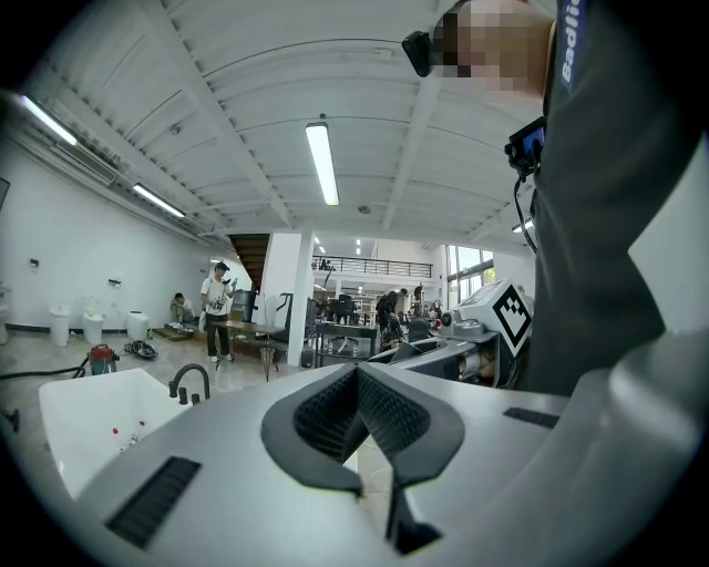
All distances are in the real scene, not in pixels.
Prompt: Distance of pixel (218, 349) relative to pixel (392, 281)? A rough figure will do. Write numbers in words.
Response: five hundred twenty-six centimetres

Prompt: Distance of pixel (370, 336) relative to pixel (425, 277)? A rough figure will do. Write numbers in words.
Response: four hundred twelve centimetres

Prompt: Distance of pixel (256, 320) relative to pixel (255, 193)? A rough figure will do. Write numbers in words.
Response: three hundred centimetres

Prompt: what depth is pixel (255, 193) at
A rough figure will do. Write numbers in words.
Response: two hundred forty-seven centimetres

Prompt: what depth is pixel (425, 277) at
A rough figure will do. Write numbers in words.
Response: five hundred ninety-one centimetres

